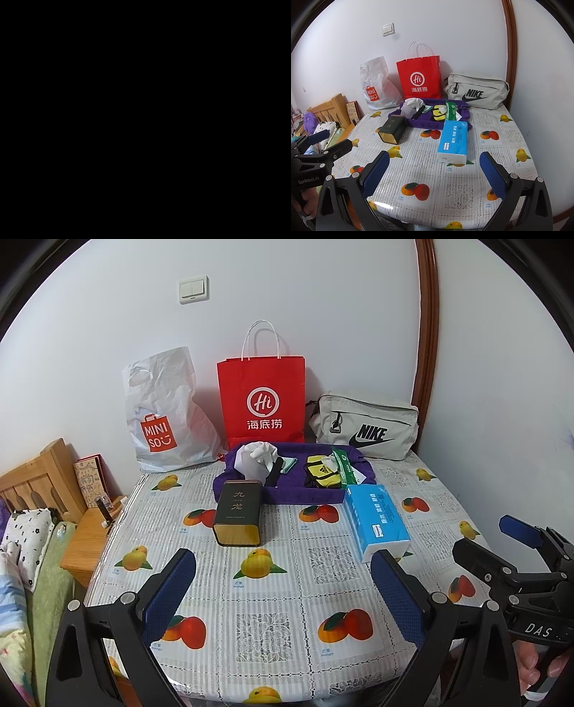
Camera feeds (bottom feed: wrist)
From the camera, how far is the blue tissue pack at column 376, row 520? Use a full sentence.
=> The camera is separated from the blue tissue pack at column 376, row 520 by 0.361 meters.
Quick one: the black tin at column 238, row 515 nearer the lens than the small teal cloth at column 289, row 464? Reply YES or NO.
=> YES
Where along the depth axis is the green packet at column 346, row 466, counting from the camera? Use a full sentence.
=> The range from the camera to the green packet at column 346, row 466 is 0.519 meters.
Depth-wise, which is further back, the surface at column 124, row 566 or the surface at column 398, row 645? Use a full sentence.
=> Between the surface at column 124, row 566 and the surface at column 398, row 645, the one lying at greater depth is the surface at column 124, row 566.
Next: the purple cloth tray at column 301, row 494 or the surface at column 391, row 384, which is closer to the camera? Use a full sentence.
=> Of the purple cloth tray at column 301, row 494 and the surface at column 391, row 384, the lower depth value goes to the purple cloth tray at column 301, row 494.
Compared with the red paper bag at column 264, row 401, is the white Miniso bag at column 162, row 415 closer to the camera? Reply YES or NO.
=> YES
